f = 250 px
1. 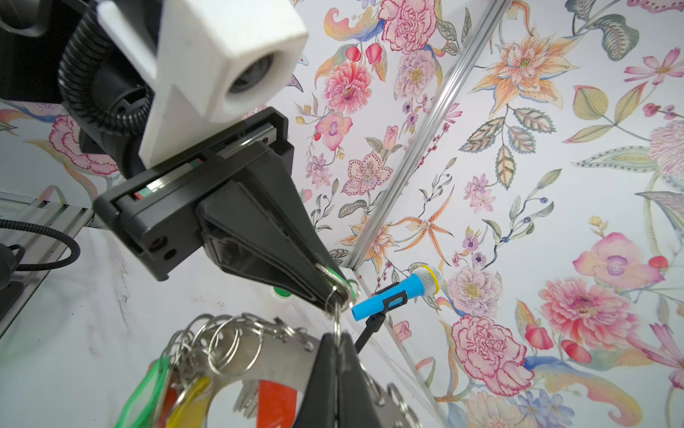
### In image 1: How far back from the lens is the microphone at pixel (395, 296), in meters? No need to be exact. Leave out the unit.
0.43

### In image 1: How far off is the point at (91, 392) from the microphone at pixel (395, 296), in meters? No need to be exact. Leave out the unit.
0.43

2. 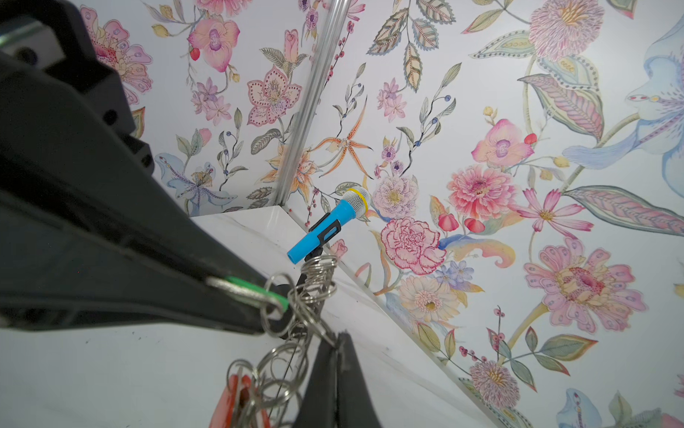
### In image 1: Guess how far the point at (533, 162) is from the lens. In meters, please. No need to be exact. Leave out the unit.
0.56

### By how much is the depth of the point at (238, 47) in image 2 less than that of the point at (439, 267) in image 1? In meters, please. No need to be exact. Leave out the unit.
0.15

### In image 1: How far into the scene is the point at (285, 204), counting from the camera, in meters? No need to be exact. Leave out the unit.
0.12

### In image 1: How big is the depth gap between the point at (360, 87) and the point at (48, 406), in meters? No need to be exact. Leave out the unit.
0.37

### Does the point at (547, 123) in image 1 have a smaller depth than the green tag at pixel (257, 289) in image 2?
no

